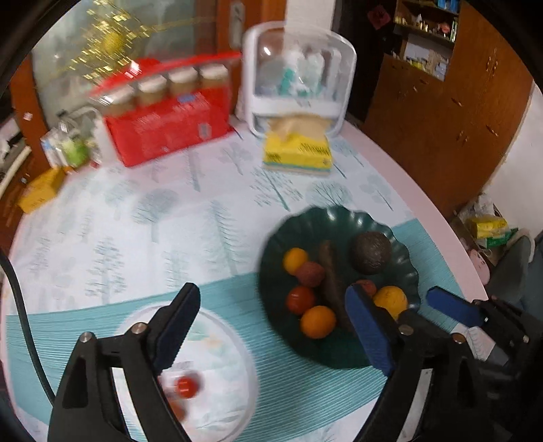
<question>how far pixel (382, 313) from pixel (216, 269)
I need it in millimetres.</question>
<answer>Estimated: 233 millimetres.</answer>
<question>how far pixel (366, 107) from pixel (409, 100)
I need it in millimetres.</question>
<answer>Estimated: 603 millimetres.</answer>
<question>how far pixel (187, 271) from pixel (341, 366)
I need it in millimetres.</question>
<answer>Estimated: 232 millimetres.</answer>
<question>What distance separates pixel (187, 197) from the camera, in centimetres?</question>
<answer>Somewhere near 35.3 centimetres.</answer>
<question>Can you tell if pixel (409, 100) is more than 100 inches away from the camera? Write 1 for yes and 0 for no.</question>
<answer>0</answer>
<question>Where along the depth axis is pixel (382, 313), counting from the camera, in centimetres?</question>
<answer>Estimated at 8.3 centimetres.</answer>
